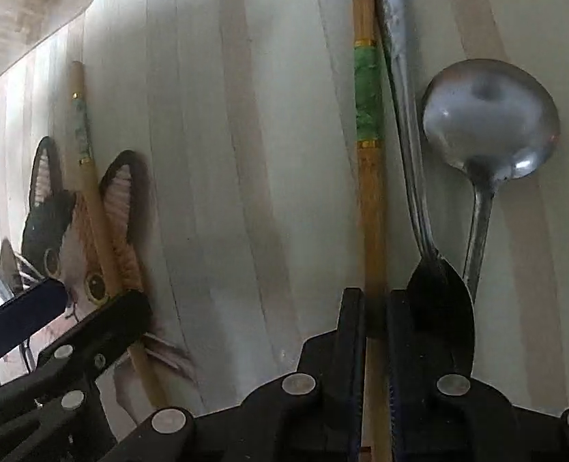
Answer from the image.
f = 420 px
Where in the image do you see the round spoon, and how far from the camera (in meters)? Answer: (489, 120), 0.106 meters
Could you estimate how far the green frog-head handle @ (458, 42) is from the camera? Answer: I can't tell, because I don't see any green frog-head handle.
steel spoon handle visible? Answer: yep
